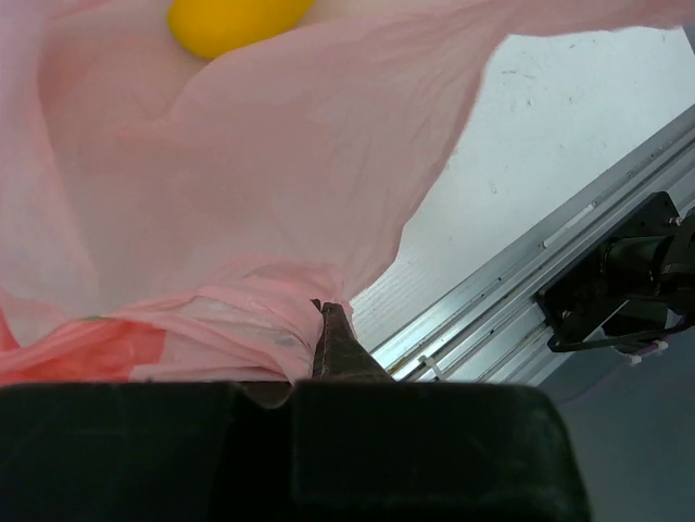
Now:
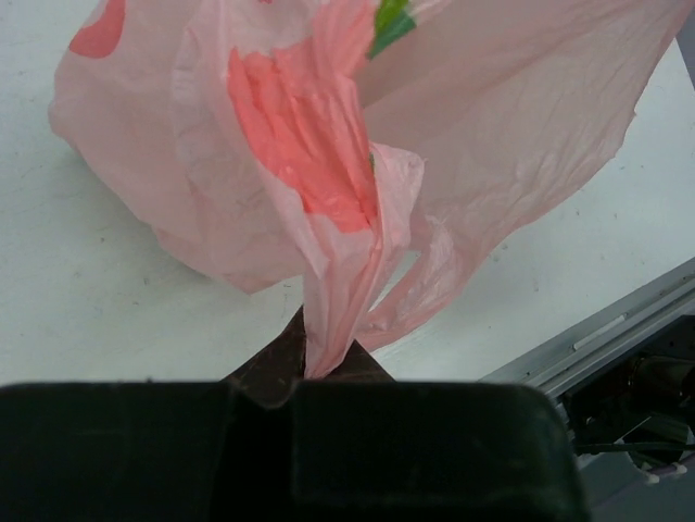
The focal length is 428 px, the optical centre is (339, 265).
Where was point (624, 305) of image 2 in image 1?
[591, 192]
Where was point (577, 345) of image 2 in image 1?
[546, 242]
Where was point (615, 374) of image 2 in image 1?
[587, 265]
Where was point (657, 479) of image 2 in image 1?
[639, 359]
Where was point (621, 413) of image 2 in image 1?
[598, 302]
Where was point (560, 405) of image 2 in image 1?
[535, 304]
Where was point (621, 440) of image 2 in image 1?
[601, 330]
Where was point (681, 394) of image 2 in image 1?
[650, 273]
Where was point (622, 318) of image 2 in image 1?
[591, 207]
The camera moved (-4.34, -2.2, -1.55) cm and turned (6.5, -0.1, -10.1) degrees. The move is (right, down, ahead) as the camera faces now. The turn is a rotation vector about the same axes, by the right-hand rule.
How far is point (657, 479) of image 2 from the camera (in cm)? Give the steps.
Same point in image 1: (639, 359)
Lens distortion: small
Corrected for the turn = (639, 359) rotated by (-6.5, 0.1, 10.1) degrees = (626, 466)
Disparity in x = 626 − 657 = -31 px
Pixels from centre = 626 − 339 = 287 px
Depth = (focal length × move right − pixels from centre × move ahead) / disparity = (428 × (-4.34) − 287 × (-1.55)) / (-31) = (-1857.52 − (-444.85)) / (-31) = -1412.67 / (-31) = 45.6 cm
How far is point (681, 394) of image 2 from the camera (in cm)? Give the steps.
Same point in image 1: (650, 273)
Lens distortion: small
Corrected for the turn = (650, 273) rotated by (-6.5, 0.1, 10.1) degrees = (645, 377)
Disparity in x = 645 − 681 = -36 px
Pixels from centre = 645 − 339 = 306 px
Depth = (focal length × move right − pixels from centre × move ahead) / disparity = (428 × (-4.34) − 306 × (-1.55)) / (-36) = (-1857.52 − (-474.3)) / (-36) = -1383.22 / (-36) = 38.4 cm
